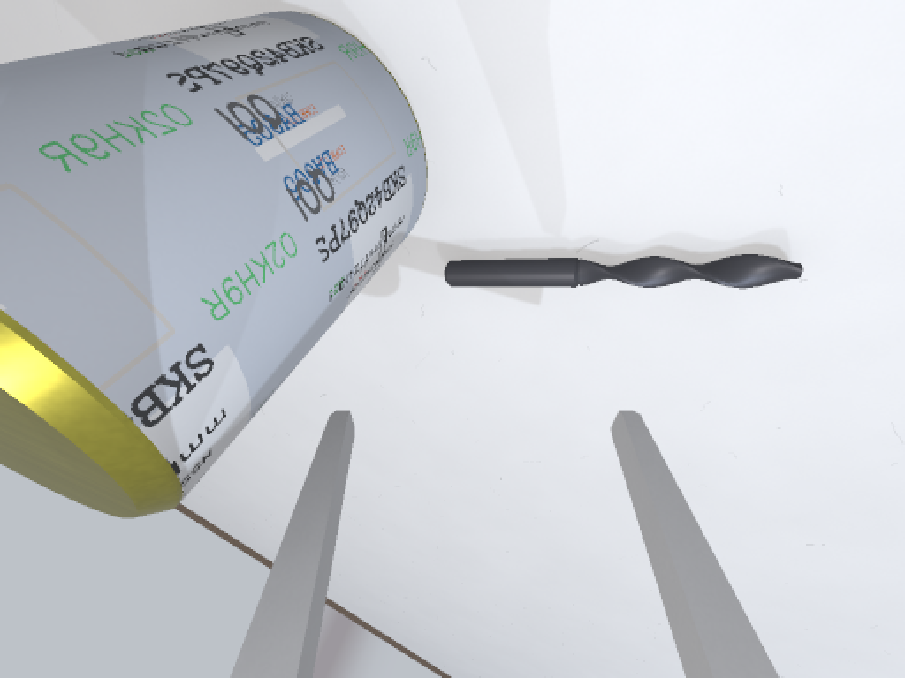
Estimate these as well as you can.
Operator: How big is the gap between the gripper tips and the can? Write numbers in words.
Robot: eight centimetres
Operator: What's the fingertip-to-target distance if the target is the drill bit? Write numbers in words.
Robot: six centimetres
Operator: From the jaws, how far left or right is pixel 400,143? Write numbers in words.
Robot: two centimetres to the left
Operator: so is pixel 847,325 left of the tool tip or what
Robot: no
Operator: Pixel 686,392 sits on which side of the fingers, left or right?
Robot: right
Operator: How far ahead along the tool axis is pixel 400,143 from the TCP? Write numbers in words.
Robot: five centimetres
